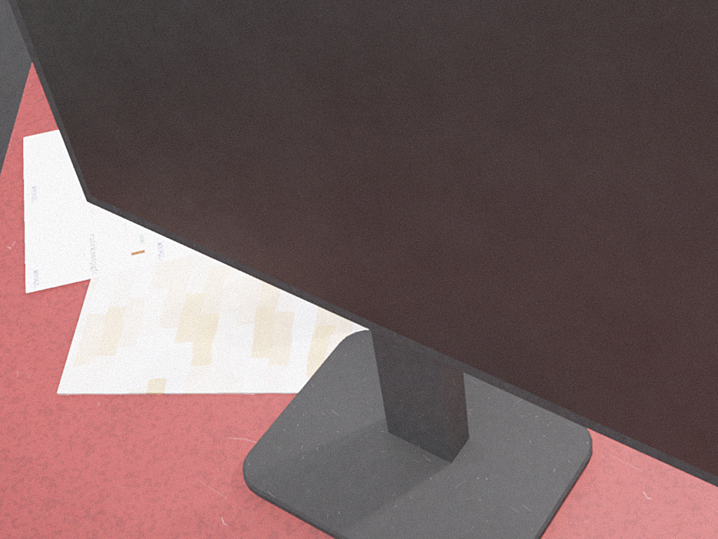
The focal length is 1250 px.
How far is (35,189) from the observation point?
3.858ft

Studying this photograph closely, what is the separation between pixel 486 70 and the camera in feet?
1.949

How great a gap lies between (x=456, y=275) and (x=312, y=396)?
273mm

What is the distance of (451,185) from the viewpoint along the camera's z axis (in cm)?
66.9

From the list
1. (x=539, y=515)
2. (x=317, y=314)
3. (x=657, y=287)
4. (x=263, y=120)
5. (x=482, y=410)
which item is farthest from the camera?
(x=317, y=314)

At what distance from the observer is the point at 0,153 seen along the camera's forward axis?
2.408 m

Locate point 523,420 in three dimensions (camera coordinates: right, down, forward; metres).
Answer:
(0.121, 0.111, 0.925)

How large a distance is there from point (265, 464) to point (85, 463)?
0.144 m

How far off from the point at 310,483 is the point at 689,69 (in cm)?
48.6

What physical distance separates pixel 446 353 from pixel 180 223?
0.217m

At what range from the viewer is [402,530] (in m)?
0.875

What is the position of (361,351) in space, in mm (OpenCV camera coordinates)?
(2, 65, 986)

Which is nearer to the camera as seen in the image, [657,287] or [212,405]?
[657,287]

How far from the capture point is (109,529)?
91.8 centimetres

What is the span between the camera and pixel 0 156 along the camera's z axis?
240.2 centimetres

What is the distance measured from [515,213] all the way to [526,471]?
300 millimetres

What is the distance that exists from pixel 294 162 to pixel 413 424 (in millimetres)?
249

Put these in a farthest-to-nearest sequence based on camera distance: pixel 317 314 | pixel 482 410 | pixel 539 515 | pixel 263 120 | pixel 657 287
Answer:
pixel 317 314 > pixel 482 410 > pixel 539 515 > pixel 263 120 > pixel 657 287

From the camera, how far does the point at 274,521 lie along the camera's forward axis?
2.973ft

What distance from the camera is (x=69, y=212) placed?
3.770 ft

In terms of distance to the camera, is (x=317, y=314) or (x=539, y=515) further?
(x=317, y=314)

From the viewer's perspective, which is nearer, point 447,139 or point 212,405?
point 447,139

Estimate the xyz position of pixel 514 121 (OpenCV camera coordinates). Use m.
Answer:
(0.075, -0.071, 0.607)
